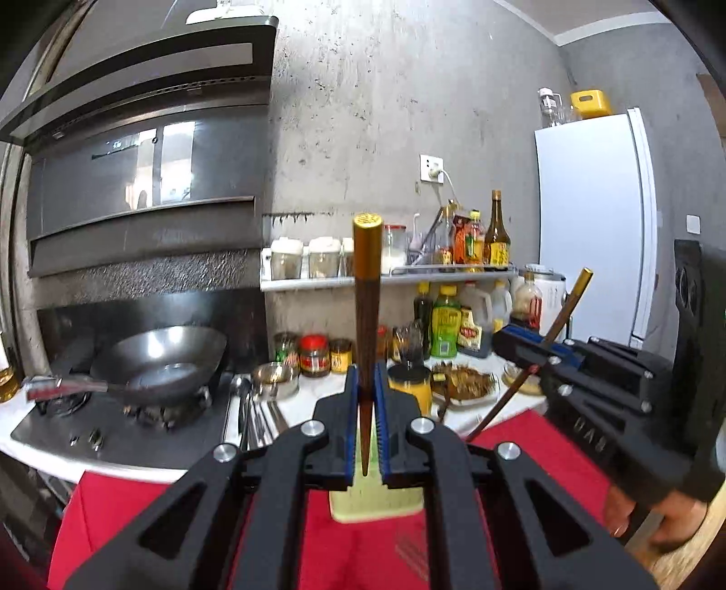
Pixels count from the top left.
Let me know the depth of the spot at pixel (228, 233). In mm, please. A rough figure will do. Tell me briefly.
Roughly 644 millimetres.

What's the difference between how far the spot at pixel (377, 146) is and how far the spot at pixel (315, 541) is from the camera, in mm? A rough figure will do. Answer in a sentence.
It's 460 millimetres farther away.

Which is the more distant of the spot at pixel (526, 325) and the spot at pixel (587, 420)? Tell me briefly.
the spot at pixel (526, 325)

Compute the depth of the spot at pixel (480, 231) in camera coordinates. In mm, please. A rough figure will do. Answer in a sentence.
It's about 813 millimetres away.

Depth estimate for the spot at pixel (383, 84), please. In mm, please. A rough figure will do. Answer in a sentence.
Its depth is about 686 millimetres.

